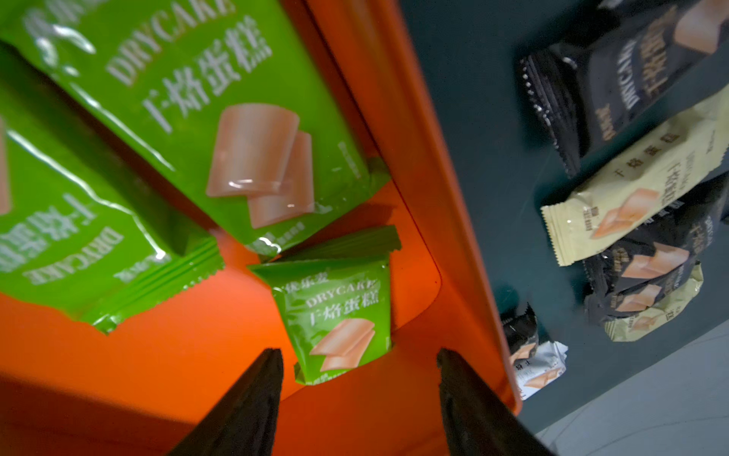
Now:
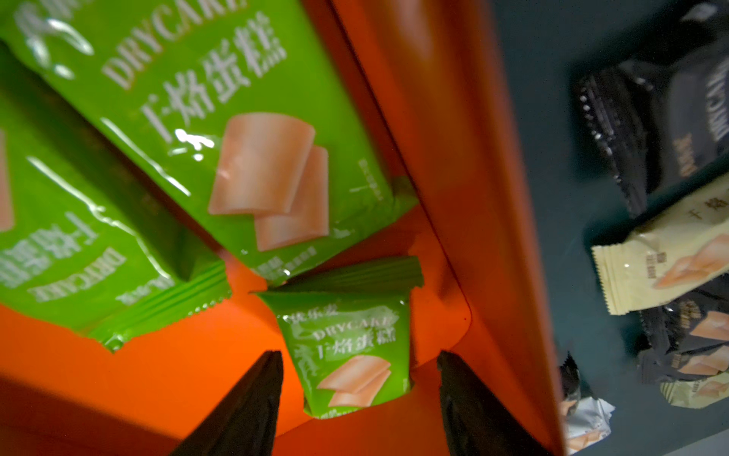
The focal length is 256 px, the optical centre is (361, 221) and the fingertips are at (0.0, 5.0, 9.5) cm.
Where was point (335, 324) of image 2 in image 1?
[326, 290]
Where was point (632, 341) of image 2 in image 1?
[580, 289]
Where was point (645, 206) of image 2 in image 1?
[579, 168]
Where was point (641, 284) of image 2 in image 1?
[581, 237]
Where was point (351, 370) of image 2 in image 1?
[340, 334]
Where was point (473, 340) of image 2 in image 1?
[444, 301]
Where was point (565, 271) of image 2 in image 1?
[521, 230]
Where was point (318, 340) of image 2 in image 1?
[310, 307]
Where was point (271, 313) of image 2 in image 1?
[265, 285]
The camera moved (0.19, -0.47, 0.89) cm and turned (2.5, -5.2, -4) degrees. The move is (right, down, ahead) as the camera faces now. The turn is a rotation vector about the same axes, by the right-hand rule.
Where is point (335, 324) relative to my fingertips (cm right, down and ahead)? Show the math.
Match in image 1: (326, 290)
Lens distortion: small, but non-square pixels can throw off triangulation
Estimated depth: about 8.6 cm
Right of the camera: about -0.9 cm
Down from the camera: about 3.2 cm
Offset = (right, down, depth) - fingertips = (-0.9, 3.2, 8.6) - (0.0, 5.0, 9.5) = (-0.9, -1.8, -0.9) cm
Between the fingers? no
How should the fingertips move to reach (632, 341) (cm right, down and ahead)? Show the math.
Match in image 1: (580, 289)
Lens distortion: small, but non-square pixels can throw off triangulation
Estimated depth: about 15.7 cm
Right of the camera: about 16.8 cm
Down from the camera: about 6.9 cm
Offset = (right, down, depth) - fingertips = (16.8, 6.9, 15.7) - (0.0, 5.0, 9.5) = (16.8, 1.9, 6.2) cm
Between the fingers? no
